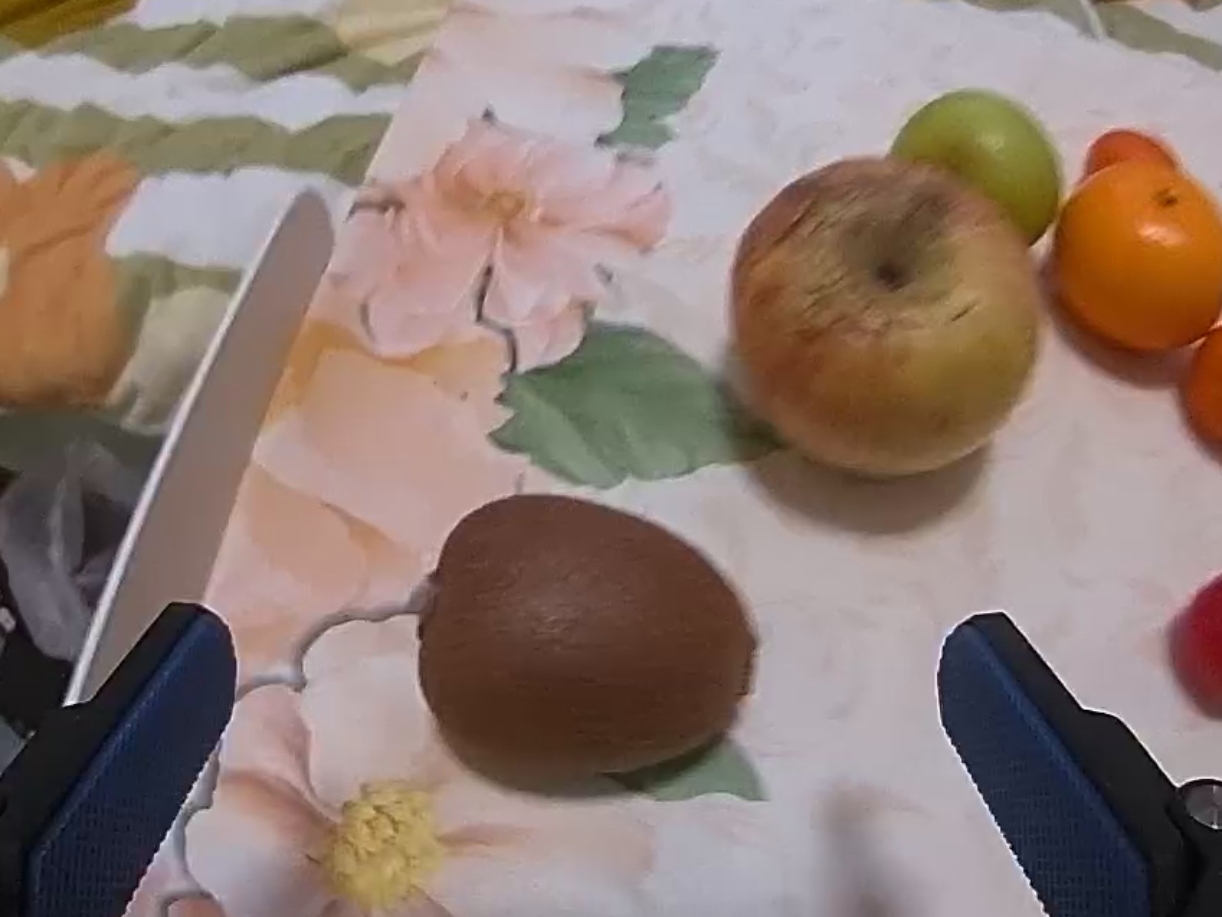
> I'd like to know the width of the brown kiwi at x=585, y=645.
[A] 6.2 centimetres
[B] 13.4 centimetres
A
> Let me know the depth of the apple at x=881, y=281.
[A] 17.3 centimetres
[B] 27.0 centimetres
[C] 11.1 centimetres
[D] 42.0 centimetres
A
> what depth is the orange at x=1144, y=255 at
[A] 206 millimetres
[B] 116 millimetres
A
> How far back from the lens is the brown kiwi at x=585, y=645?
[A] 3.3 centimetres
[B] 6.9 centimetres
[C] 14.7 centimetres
C
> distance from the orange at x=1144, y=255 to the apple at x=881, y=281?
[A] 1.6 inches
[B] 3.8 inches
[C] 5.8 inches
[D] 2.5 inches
B
